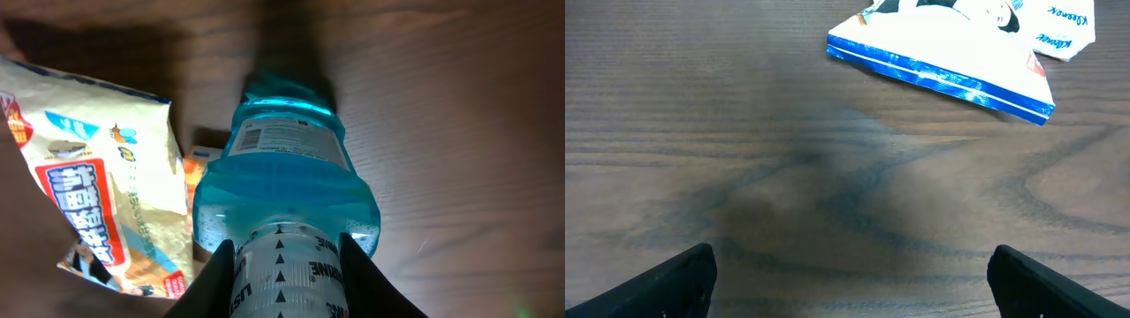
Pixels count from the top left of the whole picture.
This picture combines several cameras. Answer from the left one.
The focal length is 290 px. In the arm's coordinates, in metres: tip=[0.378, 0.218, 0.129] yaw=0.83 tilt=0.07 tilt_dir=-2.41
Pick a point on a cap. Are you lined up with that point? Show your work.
Cap: at (287, 264)
Spot straight below the gripper: (294, 127)
Offset right in the image ≈ 0.003 m
Offset up in the image ≈ 0.014 m (measured parallel to the ground, though from here the point appears below the landing spot)
Image right, in the arm's axes = (cos(yaw), sin(yaw)) = (cos(0.83), sin(0.83)) = (0.675, 0.738)
Image up, in the arm's axes = (-sin(yaw), cos(yaw)) = (-0.738, 0.675)
Move = offset right × image right + offset up × image up = 0.003 × (0.675, 0.738) + 0.014 × (-0.738, 0.675) = (-0.008, 0.012) m
Goal = tip + move = (0.378, 0.218) + (-0.008, 0.012) = (0.370, 0.230) m
Distance to move = √((-0.008)² + 0.012²) = 0.014 m
Lined up (within 0.02 m)? 0.014 < 0.02, so yes
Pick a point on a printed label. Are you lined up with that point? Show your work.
Printed label: at (282, 137)
Spot straight below the gripper: (294, 127)
Offset right in the image ≈ -0.003 m
Offset up in the image ≈ 0.023 m (measured parallel to the ground, though from here the point appears below the landing spot)
Image right, in the arm's axes = (cos(yaw), sin(yaw)) = (cos(0.83), sin(0.83)) = (0.675, 0.738)
Image up, in the arm's axes = (-sin(yaw), cos(yaw)) = (-0.738, 0.675)
Move = offset right × image right + offset up × image up = -0.003 × (0.675, 0.738) + 0.023 × (-0.738, 0.675) = (-0.019, 0.013) m
Goal = tip + move = (0.378, 0.218) + (-0.019, 0.013) = (0.359, 0.231) m
Distance to move = √((-0.019)² + 0.013²) = 0.023 m
Lined up (within 0.02 m)? 0.023 ≥ 0.02, so no
